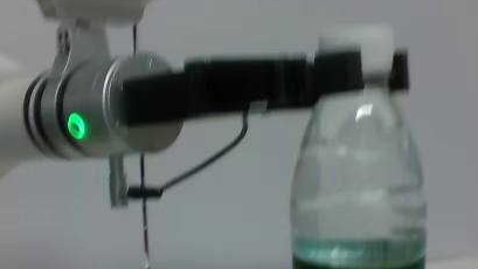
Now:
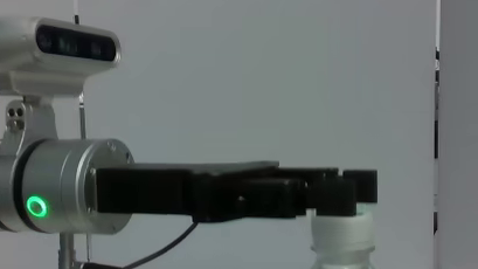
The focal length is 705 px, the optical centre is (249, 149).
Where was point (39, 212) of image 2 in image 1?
moved
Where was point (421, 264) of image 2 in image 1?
[473, 250]
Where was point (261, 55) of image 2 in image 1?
[312, 40]
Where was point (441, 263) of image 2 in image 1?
out of view
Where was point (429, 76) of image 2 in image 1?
out of view
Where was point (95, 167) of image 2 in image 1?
moved
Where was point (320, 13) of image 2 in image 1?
out of view
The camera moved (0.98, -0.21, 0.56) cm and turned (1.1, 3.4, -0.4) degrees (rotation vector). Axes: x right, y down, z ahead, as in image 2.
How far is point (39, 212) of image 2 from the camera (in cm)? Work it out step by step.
Same point in image 1: it moved, so can't triangulate
Depth ≈ 38.4 cm
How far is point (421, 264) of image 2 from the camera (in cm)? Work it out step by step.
Same point in image 1: (473, 250)
Lens distortion: small
Corrected for the turn = (473, 250) rotated by (-1.1, -3.4, 0.4) degrees = (428, 263)
Parallax in x = 428 − 421 = 7 px, too small to triangulate
Depth ≈ 84.3 cm
